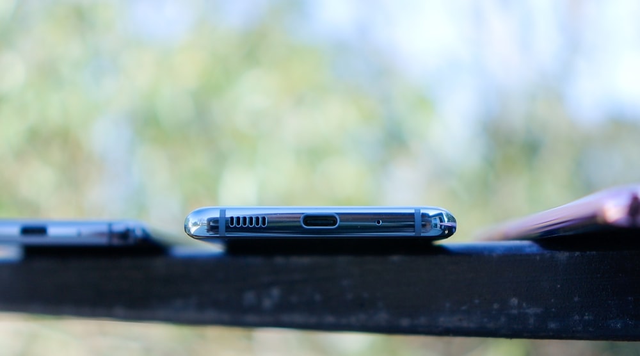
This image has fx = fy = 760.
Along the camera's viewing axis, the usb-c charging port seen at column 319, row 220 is 0.195 meters out.
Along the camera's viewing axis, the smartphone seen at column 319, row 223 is 0.195 meters out.
